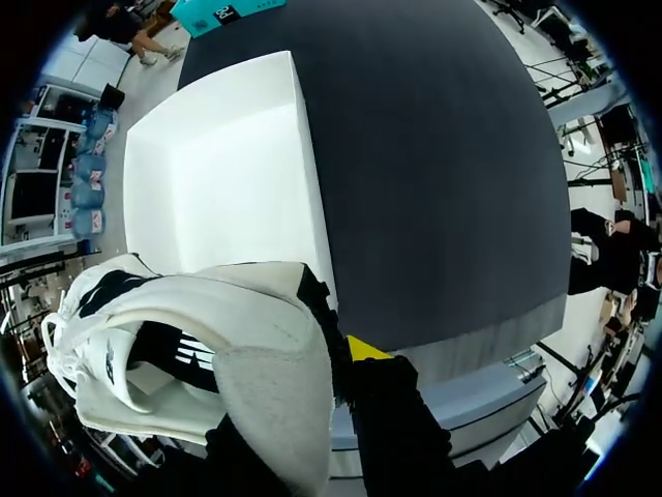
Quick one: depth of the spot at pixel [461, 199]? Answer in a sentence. Along the camera's viewing axis, the spot at pixel [461, 199] is 33.1 centimetres out.
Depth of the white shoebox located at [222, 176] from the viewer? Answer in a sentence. The white shoebox located at [222, 176] lies at roughly 34.8 centimetres from the camera.
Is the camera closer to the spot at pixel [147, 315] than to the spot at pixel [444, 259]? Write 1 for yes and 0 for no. 1
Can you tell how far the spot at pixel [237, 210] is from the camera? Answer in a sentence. The spot at pixel [237, 210] appears at a camera distance of 35.5 centimetres.
